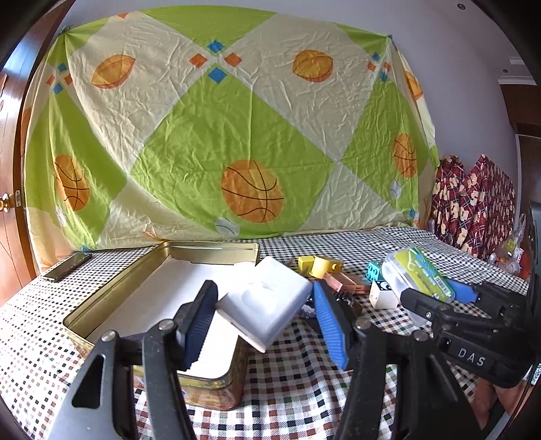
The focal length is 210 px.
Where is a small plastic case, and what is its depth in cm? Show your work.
Location: (266, 301)
Endpoints: (244, 281), (290, 322)
Apparent size = √((290 − 244)² + (322 − 281)²) = 62 px
Actual size ≈ 3.4 cm
Depth = focal length × actual size ÷ apparent size = 210 × 3.4 ÷ 62 = 11.5 cm
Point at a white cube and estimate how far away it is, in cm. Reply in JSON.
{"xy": [383, 294], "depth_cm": 23.5}
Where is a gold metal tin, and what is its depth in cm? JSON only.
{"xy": [101, 306], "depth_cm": 19.5}
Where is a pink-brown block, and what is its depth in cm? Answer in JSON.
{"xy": [340, 283], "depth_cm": 25.6}
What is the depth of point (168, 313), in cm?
23.5
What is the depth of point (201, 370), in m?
0.155
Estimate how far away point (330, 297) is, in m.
0.094
